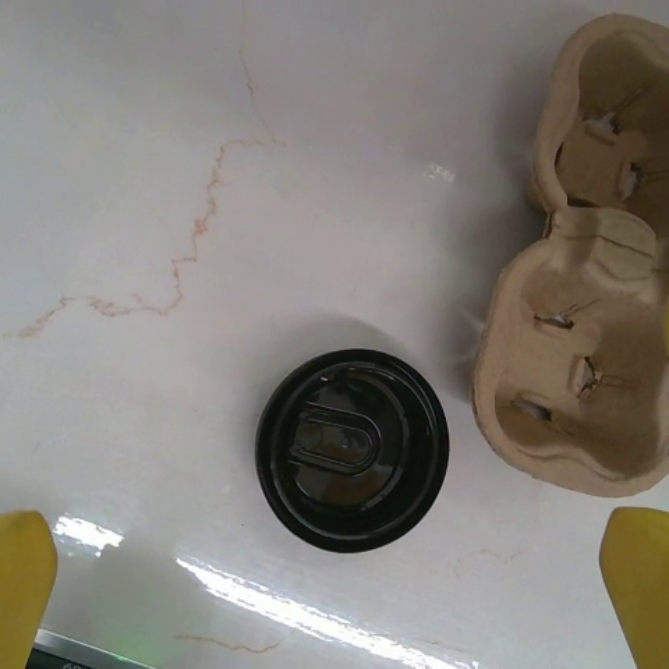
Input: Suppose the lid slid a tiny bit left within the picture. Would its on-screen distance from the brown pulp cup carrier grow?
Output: yes
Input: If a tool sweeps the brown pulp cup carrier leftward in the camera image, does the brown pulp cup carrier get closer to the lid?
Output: yes
